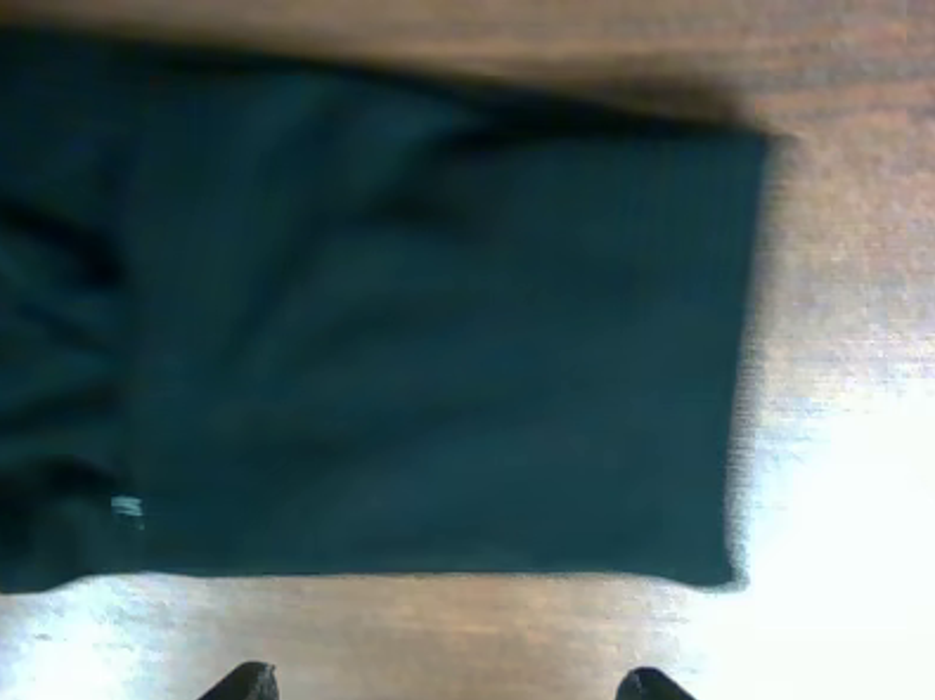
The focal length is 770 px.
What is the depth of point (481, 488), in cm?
27.2
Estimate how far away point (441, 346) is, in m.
0.26
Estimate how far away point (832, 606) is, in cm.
27.1
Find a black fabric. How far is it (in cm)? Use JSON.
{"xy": [185, 310], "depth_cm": 27.0}
